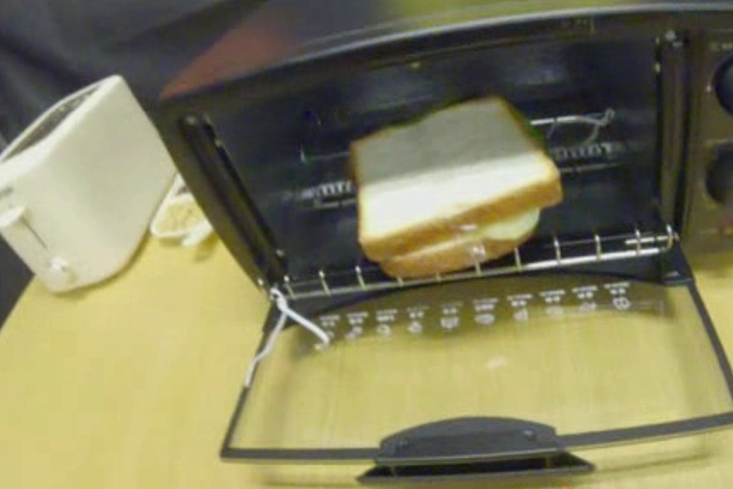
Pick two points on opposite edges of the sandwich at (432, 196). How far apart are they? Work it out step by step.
True size ~ 10.9 cm
Opposite edges: (357, 222), (551, 157)
Size in pixels = sqrt((551 - 357)**2 + (222 - 157)**2) = 205 px
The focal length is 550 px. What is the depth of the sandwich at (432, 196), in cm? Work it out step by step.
Distance = focal length * true size / size in pixels = 550 * 10.9 / 205 = 29.2 cm
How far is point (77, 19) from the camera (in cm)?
59.0
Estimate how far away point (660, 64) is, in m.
0.224
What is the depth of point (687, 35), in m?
0.206
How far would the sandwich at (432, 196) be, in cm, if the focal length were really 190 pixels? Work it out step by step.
Distance = focal length * true size / size in pixels = 190 * 10.9 / 205 = 10.1 cm
